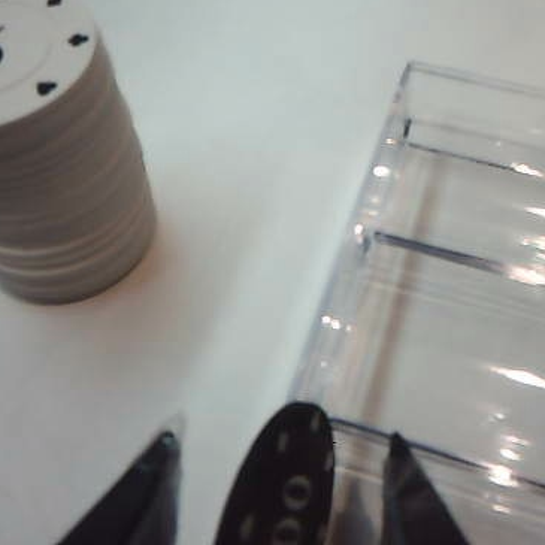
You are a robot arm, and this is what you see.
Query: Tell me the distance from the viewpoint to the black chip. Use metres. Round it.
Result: 0.10
